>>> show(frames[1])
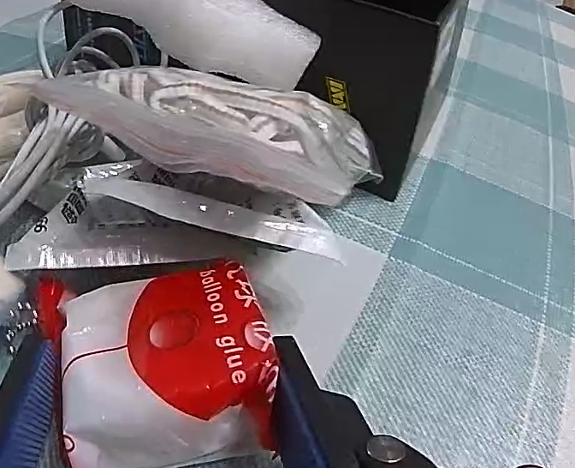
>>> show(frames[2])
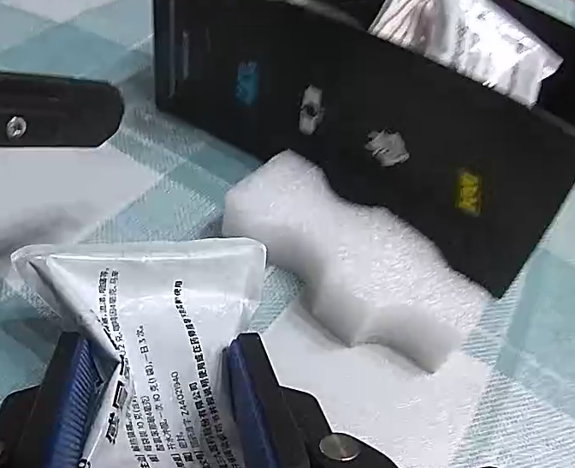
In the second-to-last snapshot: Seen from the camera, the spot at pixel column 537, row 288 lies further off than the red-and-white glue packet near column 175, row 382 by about 7.5cm.
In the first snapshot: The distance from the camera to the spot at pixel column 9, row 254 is 12.8cm.
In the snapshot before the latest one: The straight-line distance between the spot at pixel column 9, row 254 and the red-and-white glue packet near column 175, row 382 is 6.1cm.
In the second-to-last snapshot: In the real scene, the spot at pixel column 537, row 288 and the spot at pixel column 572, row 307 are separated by 1.6cm, point to point.
